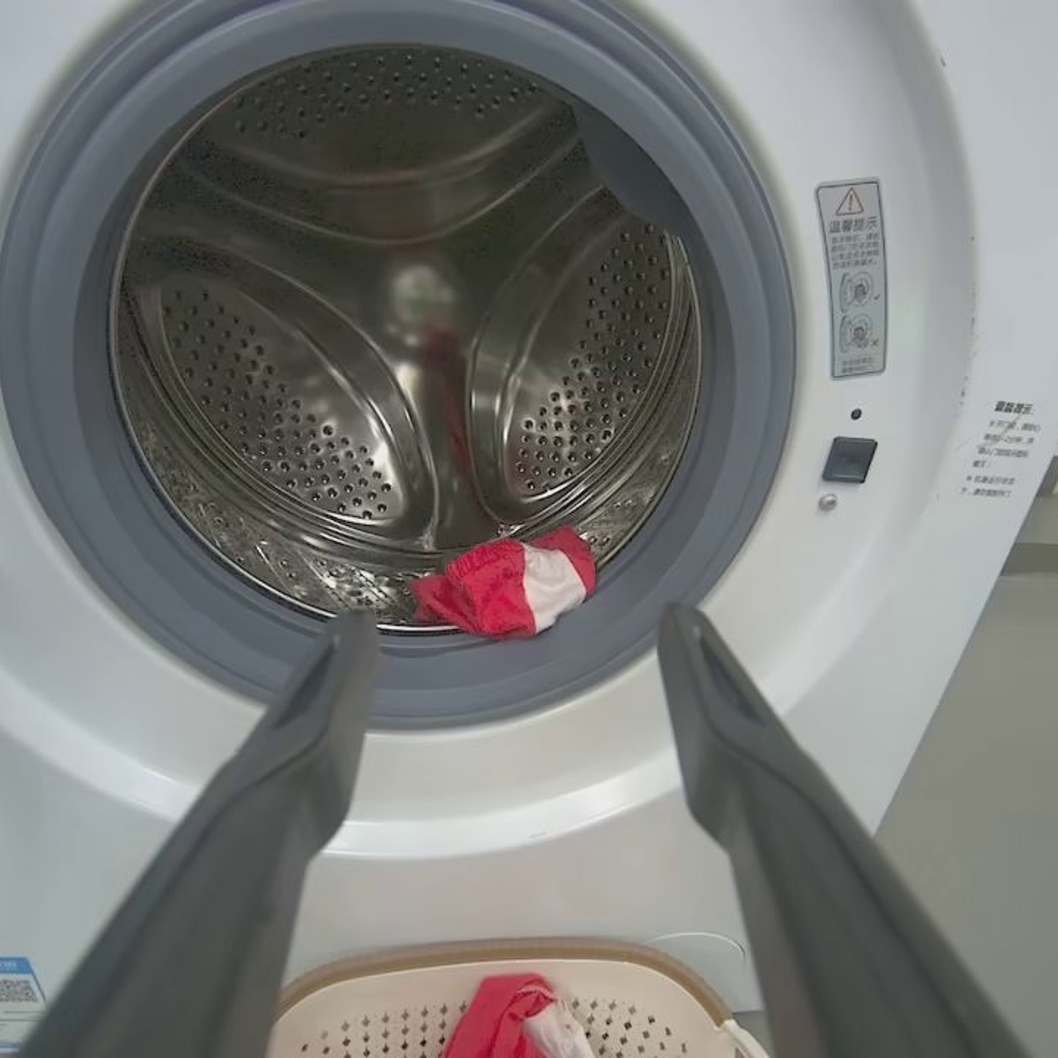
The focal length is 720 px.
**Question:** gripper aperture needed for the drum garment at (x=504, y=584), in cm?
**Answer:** 5.8 centimetres

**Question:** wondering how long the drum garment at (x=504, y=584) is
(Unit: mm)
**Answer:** 116 millimetres

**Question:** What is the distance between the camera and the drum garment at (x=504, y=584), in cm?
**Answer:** 43.1 centimetres

